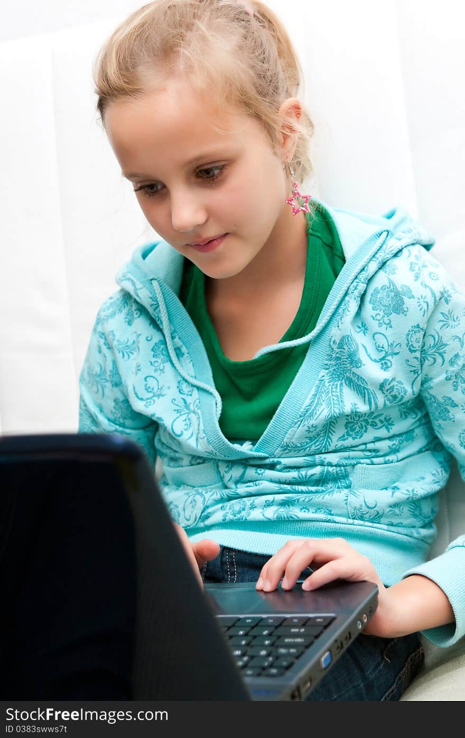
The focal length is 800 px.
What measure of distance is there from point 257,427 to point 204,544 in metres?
0.21

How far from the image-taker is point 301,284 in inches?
36.8

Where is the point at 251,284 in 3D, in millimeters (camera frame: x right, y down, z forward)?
(23, -100, 949)

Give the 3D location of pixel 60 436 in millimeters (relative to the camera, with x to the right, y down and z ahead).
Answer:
(-73, 29, 338)

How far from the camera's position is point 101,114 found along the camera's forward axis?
858 millimetres

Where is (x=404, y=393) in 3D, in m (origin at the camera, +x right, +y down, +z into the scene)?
(0.18, 0.03, 0.85)

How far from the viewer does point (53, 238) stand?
1.17 m

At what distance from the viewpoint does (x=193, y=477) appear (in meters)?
0.93

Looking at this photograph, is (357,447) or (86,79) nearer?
(357,447)

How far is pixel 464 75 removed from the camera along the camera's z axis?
0.96 metres

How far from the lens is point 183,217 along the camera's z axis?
761 millimetres

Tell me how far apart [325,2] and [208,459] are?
0.62 meters

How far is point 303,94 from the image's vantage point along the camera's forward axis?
1053 millimetres

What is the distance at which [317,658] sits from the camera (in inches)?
19.2

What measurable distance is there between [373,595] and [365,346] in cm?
31

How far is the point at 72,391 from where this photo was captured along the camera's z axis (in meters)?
1.17

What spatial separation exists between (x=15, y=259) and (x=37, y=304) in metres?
0.07

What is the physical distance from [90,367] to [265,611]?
489 millimetres
